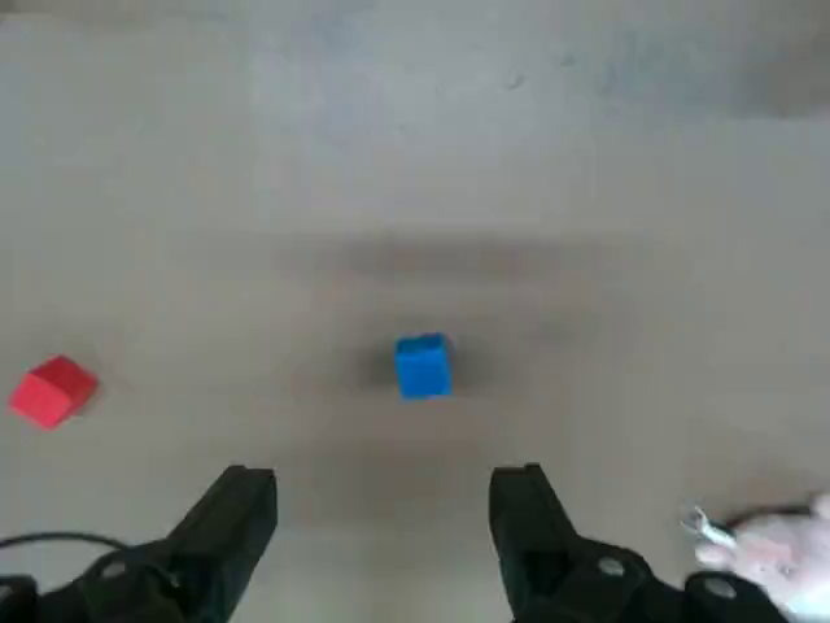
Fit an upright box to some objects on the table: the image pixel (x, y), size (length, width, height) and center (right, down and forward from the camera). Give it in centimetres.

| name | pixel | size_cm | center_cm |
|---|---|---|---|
| blue cube | [422, 364] | [4.0, 3.8, 3.4] | [0.7, 3.9, 37.7] |
| red cube | [55, 390] | [4.2, 3.9, 3.6] | [-27.3, 6.1, 38.5] |

